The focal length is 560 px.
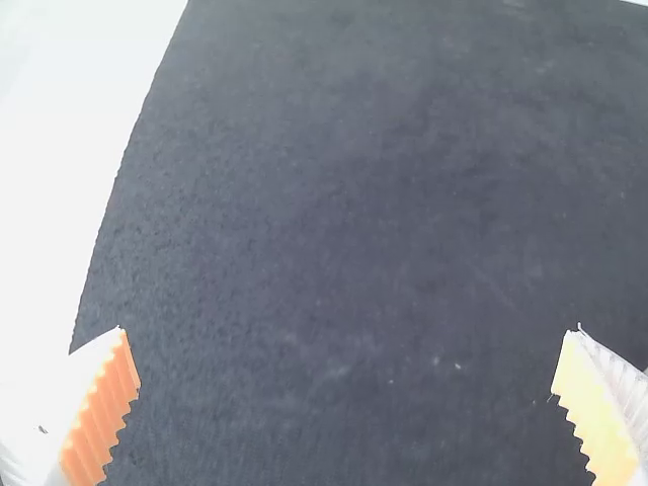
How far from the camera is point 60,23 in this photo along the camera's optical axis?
0.736m

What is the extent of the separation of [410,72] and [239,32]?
23.3 cm

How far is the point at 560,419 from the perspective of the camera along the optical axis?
0.357 m

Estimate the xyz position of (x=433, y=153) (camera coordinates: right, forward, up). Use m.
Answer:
(0.079, 0.513, 0.093)

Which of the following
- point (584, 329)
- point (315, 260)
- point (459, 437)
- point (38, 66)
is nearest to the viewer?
point (459, 437)

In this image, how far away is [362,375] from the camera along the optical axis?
1.268 feet

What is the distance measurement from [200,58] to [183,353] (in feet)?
1.286

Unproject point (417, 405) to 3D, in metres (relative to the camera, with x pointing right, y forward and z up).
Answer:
(0.047, 0.371, -0.105)

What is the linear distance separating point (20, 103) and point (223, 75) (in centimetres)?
30.0

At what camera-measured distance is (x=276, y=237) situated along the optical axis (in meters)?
0.459

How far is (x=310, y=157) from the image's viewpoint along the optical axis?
0.514 m

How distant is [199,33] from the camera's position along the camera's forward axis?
2.168ft

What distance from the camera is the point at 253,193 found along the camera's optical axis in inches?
19.25

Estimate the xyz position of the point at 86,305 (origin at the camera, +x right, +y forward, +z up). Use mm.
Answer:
(-220, 419, -44)

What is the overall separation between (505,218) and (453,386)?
16.3 centimetres

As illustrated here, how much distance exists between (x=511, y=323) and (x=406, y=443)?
0.404ft

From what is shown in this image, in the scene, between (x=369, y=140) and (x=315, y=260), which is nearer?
(x=315, y=260)

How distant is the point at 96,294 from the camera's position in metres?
0.427

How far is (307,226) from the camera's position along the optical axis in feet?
1.527

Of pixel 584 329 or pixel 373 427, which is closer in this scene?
pixel 373 427

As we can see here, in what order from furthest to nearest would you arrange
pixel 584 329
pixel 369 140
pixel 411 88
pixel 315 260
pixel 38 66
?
pixel 38 66
pixel 411 88
pixel 369 140
pixel 315 260
pixel 584 329

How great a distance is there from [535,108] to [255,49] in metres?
0.336

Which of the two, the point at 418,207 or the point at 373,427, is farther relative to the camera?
the point at 418,207
